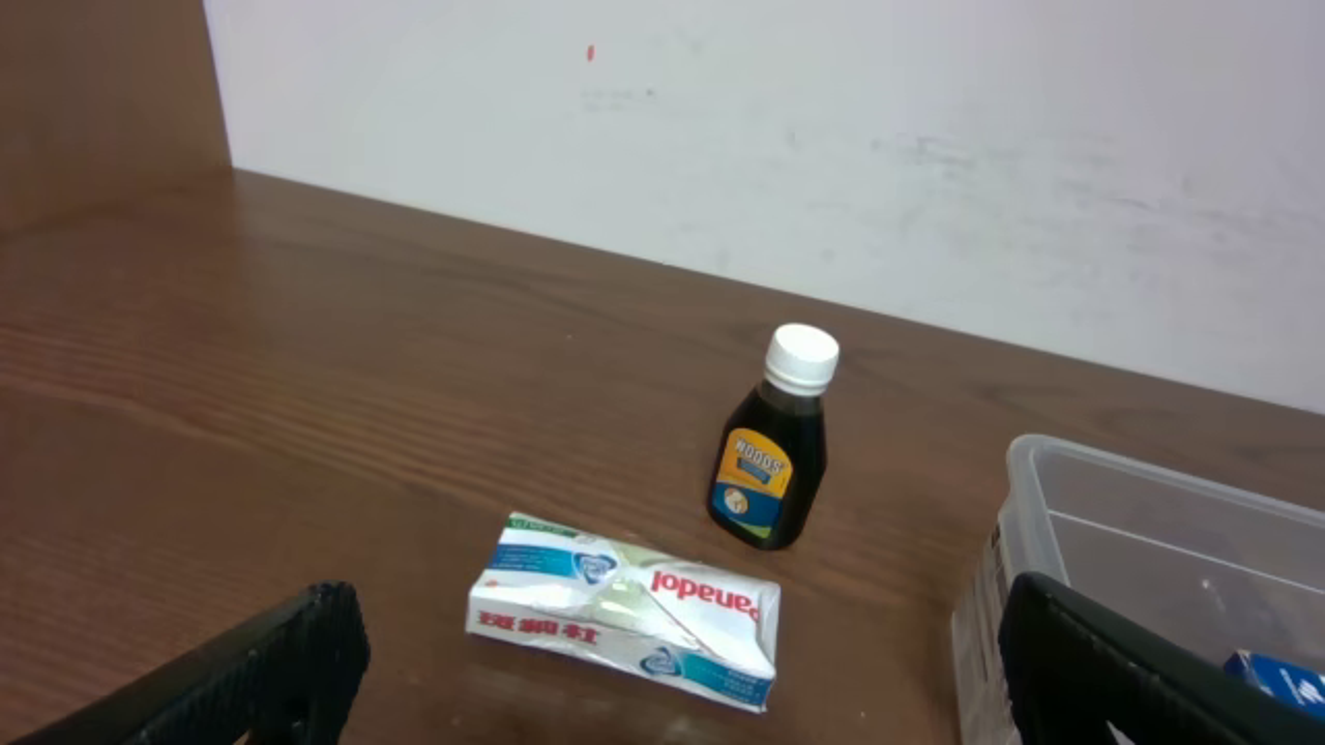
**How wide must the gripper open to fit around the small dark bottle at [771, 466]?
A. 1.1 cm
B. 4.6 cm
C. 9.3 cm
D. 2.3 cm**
B

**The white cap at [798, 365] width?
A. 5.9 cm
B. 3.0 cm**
B

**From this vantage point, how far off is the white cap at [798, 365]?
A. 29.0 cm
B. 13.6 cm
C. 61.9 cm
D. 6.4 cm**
A

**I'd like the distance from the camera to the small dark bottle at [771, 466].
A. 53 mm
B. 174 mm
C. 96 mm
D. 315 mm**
D

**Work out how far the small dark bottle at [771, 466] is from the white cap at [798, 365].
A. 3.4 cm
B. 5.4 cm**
B

